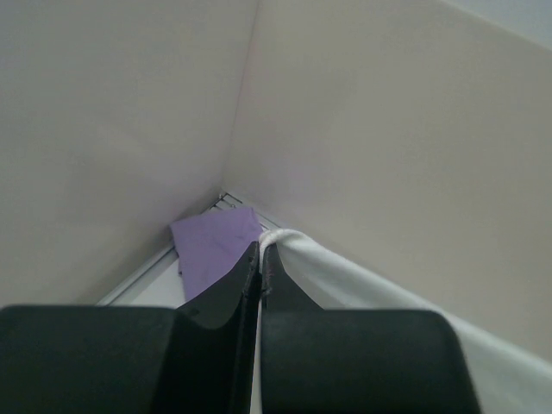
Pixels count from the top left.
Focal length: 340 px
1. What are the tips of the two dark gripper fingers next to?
A piece of white cloth
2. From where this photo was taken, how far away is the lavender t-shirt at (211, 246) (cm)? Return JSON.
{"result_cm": 70.8}
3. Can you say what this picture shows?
A dark two-fingered gripper is at a piece of white cloth, with a flat purple item behind it in a pale corner.
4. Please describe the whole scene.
The view is a dim, plain corner with greyish-beige sides. Two dark gripper fingers reach in from the bottom and meet at a white cloth that stretches off to the right. Behind them, a purple piece that looks like fabric lies on a pale surface near the corner.
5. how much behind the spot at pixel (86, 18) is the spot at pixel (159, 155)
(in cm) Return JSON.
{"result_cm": 23.6}
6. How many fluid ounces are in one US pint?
16 US fluid ounces
